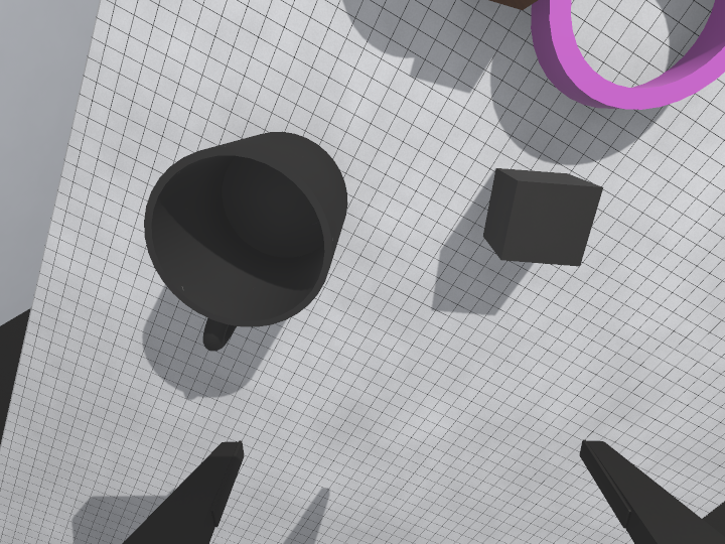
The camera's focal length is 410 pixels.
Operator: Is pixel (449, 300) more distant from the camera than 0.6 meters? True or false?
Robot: False.
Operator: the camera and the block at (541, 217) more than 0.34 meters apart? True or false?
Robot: False.
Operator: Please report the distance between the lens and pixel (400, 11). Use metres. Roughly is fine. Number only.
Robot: 0.20
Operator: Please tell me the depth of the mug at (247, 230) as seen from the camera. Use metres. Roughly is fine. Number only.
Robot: 0.24
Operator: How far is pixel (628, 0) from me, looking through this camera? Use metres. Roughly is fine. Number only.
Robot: 0.19
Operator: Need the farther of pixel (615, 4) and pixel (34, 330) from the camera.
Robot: pixel (34, 330)
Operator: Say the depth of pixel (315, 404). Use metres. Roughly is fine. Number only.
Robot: 0.30
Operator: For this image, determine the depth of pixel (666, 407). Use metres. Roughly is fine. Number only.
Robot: 0.28
